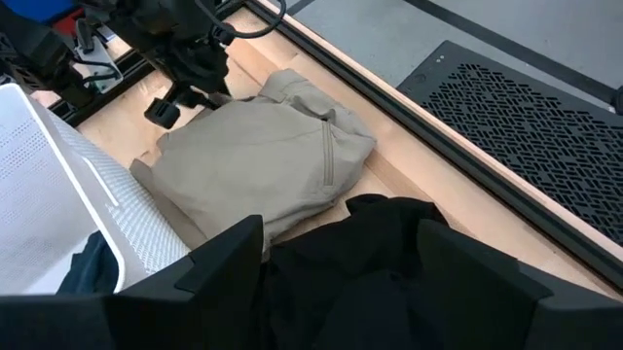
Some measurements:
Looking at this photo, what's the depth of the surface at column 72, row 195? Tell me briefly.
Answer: About 42.5 centimetres.
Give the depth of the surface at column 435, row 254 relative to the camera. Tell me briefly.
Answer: Estimated at 9.3 centimetres.
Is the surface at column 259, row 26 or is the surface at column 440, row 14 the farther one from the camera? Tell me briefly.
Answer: The more distant is the surface at column 440, row 14.
